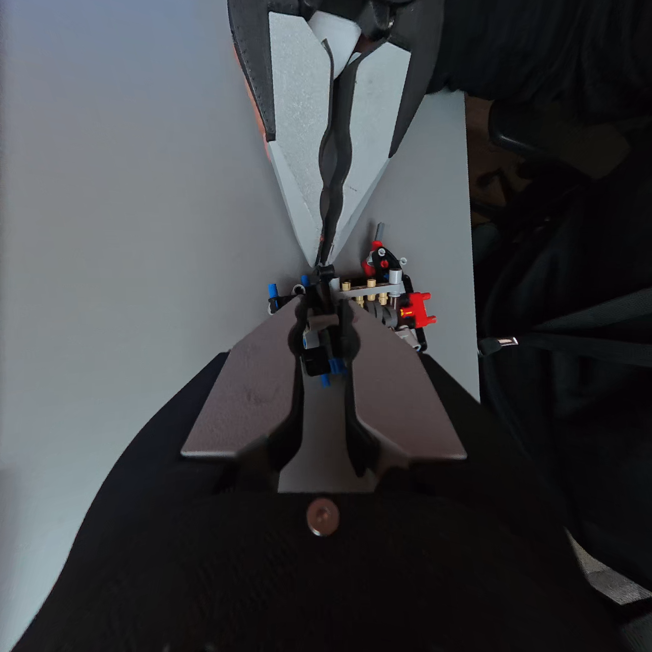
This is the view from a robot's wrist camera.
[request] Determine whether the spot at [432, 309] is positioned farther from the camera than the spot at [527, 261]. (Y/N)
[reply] N
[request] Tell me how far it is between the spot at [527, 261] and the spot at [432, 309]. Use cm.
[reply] 14
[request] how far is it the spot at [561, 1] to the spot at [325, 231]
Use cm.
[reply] 27
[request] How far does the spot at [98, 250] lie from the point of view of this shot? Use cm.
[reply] 15
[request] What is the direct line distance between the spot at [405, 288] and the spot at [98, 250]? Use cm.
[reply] 18
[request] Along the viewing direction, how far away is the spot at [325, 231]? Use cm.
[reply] 15
